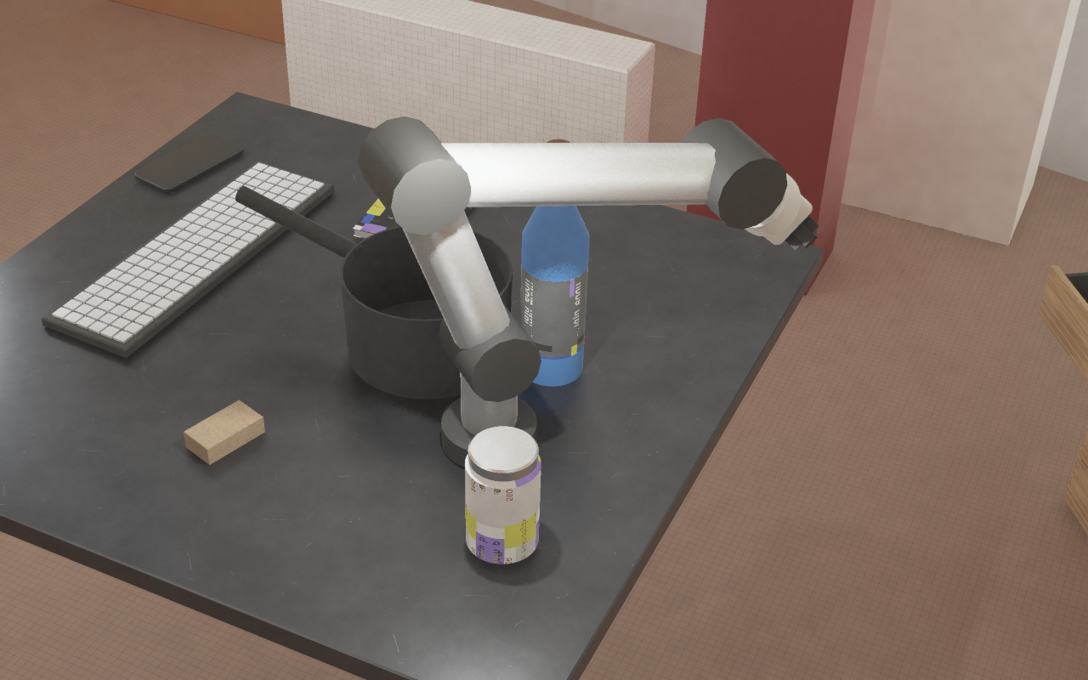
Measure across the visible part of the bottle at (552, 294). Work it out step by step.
Physical size ≈ 7.3 cm
Edge pixels: (521, 294), (585, 296)
Size in the image = √((585 - 521)² + (296 - 294)²) = 64 px
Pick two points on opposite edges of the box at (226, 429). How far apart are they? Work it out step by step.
Physical size ≈ 8.3 cm
Edge pixels: (192, 450), (257, 412)
Size in the image = √((257 - 192)² + (450 - 412)²) = 75 px
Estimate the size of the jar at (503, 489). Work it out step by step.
Physical size ≈ 14.1 cm
Edge pixels: (503, 427), (503, 563)
Size in the image = 563 - 427 = 136 px
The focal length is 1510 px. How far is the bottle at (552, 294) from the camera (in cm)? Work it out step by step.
Distance = focal length · physical size / size in the image = 1510 · 7.3 / 64 = 172.2 cm
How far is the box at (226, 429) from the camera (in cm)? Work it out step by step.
Distance = focal length · physical size / size in the image = 1510 · 8.3 / 75 = 167.1 cm
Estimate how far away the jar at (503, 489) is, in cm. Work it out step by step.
Distance = focal length · physical size / size in the image = 1510 · 14.1 / 136 = 156.6 cm
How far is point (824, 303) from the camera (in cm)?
326.9
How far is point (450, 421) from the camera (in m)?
1.66
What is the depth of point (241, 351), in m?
1.81
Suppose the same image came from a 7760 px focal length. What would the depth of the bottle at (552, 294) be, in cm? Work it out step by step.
Distance = focal length · physical size / size in the image = 7760 · 7.3 / 64 = 885.1 cm
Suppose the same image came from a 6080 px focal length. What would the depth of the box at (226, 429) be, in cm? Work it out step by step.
Distance = focal length · physical size / size in the image = 6080 · 8.3 / 75 = 672.9 cm
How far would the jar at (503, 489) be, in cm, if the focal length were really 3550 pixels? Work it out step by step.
Distance = focal length · physical size / size in the image = 3550 · 14.1 / 136 = 368.1 cm
